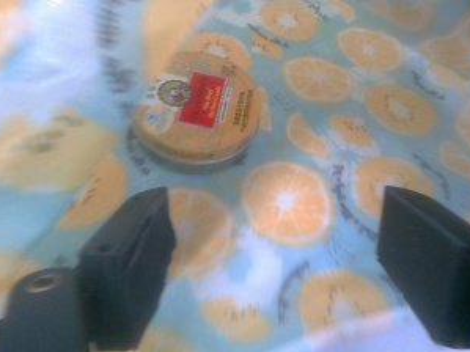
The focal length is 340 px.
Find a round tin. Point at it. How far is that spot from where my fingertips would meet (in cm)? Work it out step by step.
Where the fingertips would meet: pixel (271, 211), depth ≈ 11.4 cm
Round tin: pixel (195, 110), depth ≈ 18.3 cm
Ahead = object depth − fingertip depth = 18.3 − 11.4 = 6.9 cm
Right of the fingertips ≈ -3.5 cm
Down from the fingertips ≈ -4.9 cm
Total distance = √(ahead² + right² + down²) = √(6.9² + (-3.5)² + (-4.9)²) = 9.2 cm
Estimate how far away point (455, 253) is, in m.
0.072
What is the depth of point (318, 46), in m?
0.247
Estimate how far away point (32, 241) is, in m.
0.154
